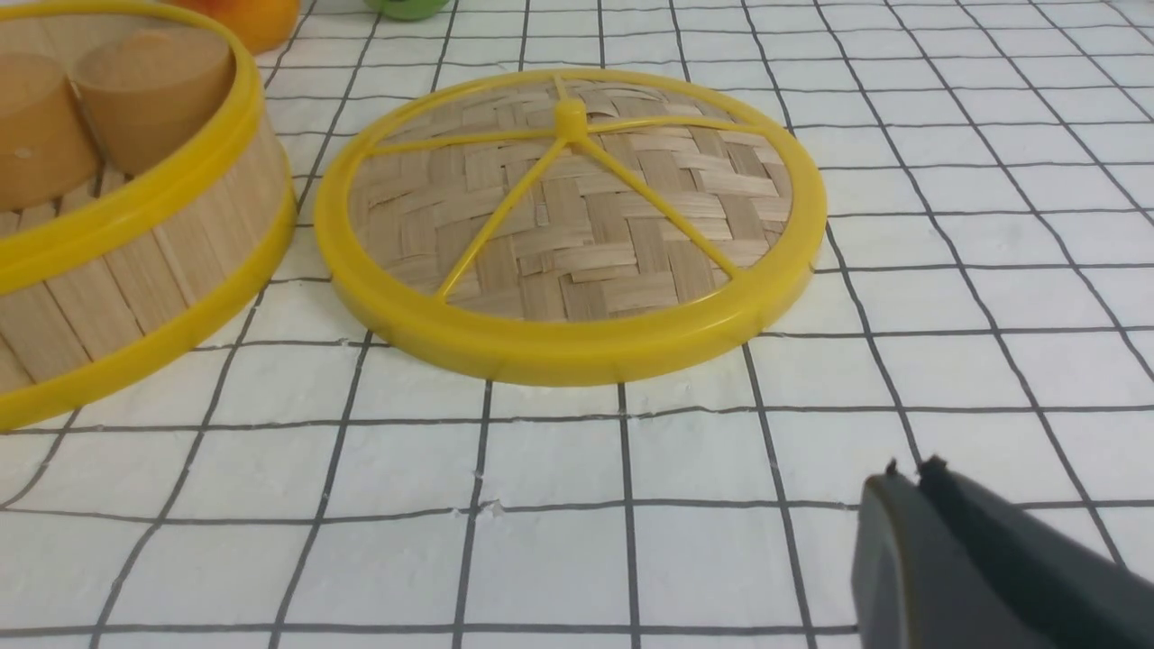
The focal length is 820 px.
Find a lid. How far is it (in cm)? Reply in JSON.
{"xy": [569, 224], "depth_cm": 32.8}
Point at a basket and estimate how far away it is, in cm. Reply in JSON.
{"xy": [136, 261], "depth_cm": 29.0}
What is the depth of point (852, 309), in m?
0.33
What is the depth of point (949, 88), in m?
0.46
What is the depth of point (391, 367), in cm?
31.3
